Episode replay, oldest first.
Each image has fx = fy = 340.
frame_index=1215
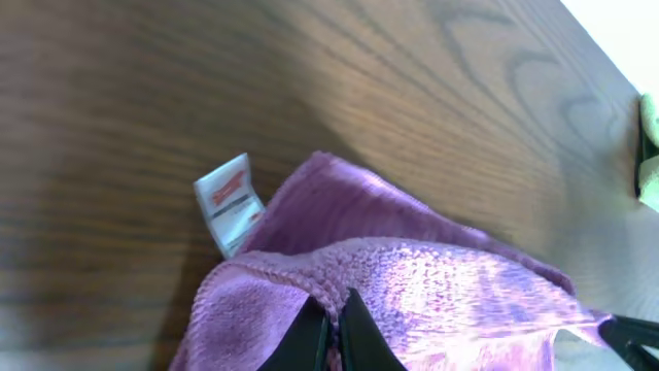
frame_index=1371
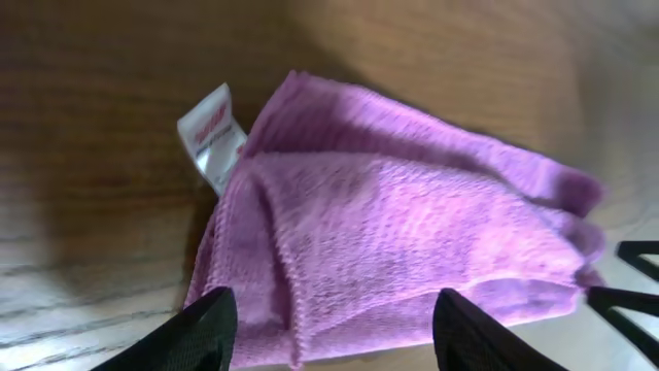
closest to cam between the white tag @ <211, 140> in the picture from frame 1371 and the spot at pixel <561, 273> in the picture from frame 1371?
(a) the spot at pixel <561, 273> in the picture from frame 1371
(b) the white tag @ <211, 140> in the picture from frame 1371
b
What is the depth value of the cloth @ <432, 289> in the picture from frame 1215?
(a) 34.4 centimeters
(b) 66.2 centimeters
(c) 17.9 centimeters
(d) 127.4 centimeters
c
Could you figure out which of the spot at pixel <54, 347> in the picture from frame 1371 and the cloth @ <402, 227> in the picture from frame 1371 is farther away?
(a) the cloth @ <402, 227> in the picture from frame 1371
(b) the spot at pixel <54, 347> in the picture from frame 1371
a
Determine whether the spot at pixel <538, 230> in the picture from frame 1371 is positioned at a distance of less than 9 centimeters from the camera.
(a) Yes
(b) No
b
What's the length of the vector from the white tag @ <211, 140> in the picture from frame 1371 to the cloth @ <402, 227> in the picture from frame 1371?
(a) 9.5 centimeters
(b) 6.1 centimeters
a
